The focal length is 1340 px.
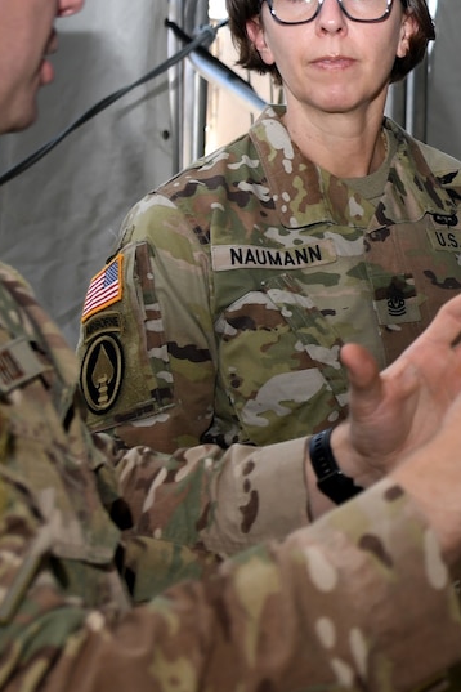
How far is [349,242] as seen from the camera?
190cm

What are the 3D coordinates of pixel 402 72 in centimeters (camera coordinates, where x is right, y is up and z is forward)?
(28, 44, 213)

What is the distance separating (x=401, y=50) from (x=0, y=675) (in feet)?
4.82

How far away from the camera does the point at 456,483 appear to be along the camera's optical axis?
955 millimetres

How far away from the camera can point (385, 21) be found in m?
1.93

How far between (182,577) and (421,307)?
73 cm

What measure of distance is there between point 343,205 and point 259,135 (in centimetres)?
16

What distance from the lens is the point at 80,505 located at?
1.07 metres

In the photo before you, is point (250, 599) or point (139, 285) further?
point (139, 285)

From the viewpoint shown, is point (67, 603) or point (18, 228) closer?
point (67, 603)

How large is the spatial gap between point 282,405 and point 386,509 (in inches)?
33.8

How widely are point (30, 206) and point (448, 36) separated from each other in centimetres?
255

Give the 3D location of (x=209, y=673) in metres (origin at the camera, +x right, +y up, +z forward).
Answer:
(-0.01, -0.21, 0.89)

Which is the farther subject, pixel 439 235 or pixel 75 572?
pixel 439 235

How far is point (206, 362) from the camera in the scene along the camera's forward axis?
5.91ft

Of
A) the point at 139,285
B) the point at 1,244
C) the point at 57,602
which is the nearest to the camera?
the point at 57,602

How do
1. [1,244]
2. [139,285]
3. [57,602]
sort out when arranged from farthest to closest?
1. [1,244]
2. [139,285]
3. [57,602]

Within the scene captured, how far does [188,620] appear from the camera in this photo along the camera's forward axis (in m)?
0.90

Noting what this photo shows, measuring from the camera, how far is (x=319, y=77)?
1903mm

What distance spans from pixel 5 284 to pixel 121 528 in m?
0.28

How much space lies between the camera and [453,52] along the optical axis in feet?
18.2

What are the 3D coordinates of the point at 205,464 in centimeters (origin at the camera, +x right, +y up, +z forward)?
(-3, -12, 141)

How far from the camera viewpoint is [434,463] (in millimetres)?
963
